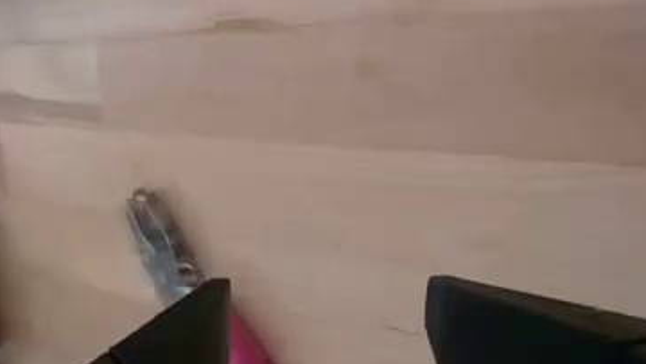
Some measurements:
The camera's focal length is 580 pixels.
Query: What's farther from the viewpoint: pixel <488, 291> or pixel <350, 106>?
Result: Pixel <350, 106>.
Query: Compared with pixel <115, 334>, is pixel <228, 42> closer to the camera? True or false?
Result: True.
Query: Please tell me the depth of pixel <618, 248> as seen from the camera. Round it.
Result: Approx. 8 inches.
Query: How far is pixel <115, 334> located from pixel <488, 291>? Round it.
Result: Approx. 12 inches.
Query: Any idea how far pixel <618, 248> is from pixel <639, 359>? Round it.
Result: Approx. 6 inches.
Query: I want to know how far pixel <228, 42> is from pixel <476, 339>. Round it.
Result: Approx. 8 inches.
